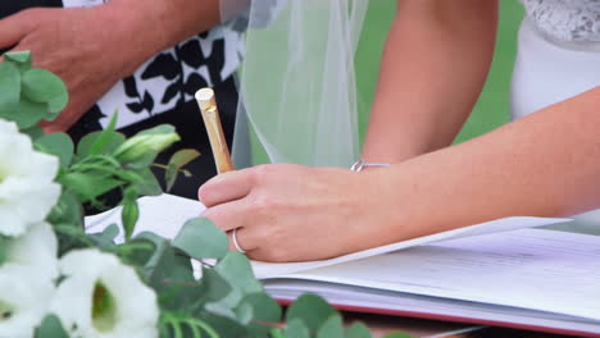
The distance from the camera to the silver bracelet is 33.5 inches.
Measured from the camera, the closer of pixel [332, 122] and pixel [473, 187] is pixel [473, 187].
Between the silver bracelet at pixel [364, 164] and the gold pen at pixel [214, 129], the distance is 7.0 inches.
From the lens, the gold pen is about 27.4 inches away.
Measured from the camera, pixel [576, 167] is 27.6 inches away.
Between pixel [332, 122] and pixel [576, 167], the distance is 12.6 inches.
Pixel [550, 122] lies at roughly 27.6 inches from the camera.
